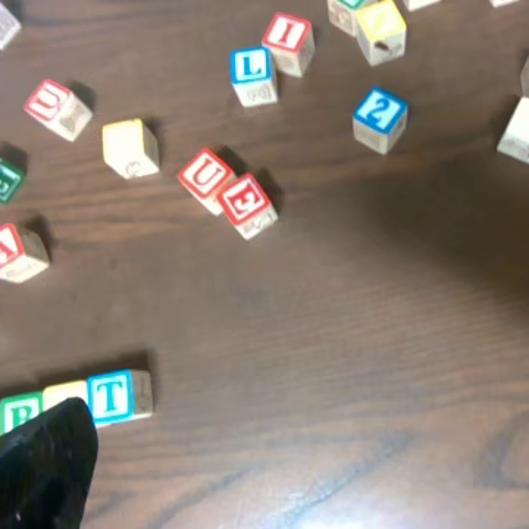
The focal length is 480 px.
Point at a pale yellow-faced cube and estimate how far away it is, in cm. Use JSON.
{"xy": [131, 147], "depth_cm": 34.9}
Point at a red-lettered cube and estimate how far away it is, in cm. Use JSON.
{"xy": [246, 200], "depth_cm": 33.0}
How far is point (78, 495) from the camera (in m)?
0.087
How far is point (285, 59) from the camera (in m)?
0.369
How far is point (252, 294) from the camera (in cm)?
34.4
